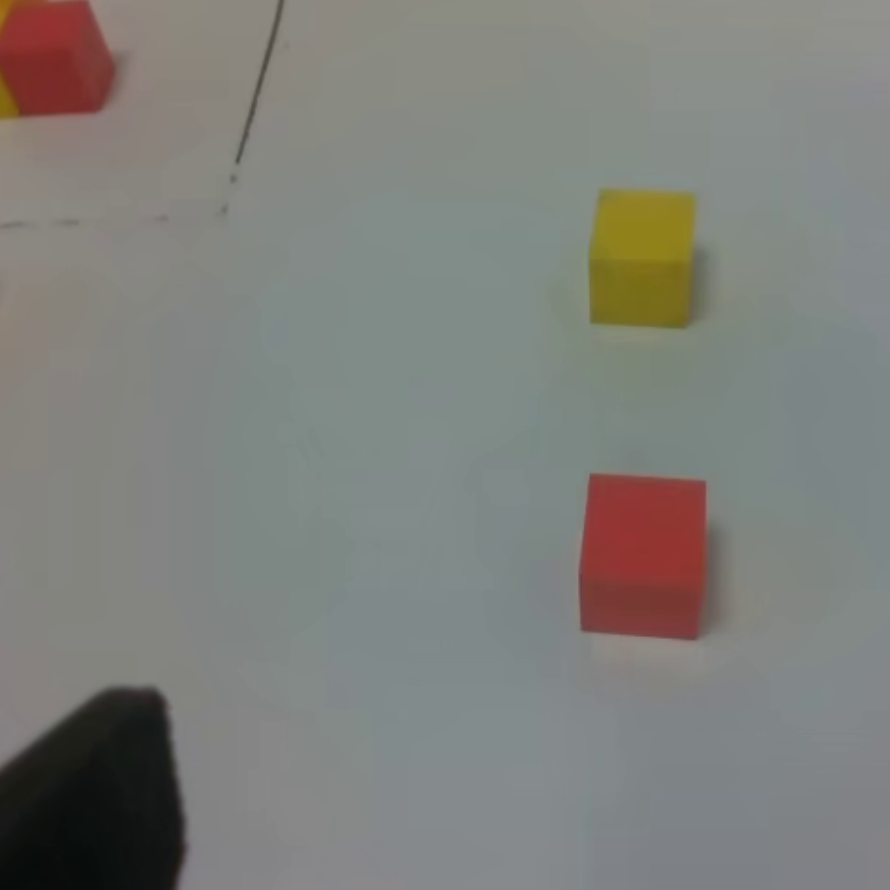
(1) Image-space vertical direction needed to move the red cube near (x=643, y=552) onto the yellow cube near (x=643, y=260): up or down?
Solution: Up
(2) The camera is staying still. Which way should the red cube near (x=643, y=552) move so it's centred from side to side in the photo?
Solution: Left
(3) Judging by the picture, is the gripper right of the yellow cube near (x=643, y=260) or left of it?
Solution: Left
